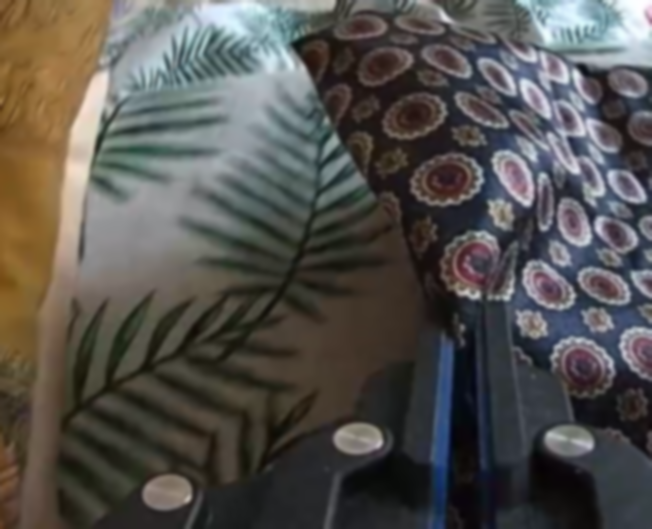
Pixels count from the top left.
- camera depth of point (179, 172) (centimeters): 23.6
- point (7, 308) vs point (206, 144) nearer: point (7, 308)
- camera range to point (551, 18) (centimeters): 70.6
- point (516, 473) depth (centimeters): 7.4
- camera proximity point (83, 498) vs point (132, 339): point (83, 498)
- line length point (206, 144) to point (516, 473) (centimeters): 19.9
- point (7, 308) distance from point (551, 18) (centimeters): 74.3
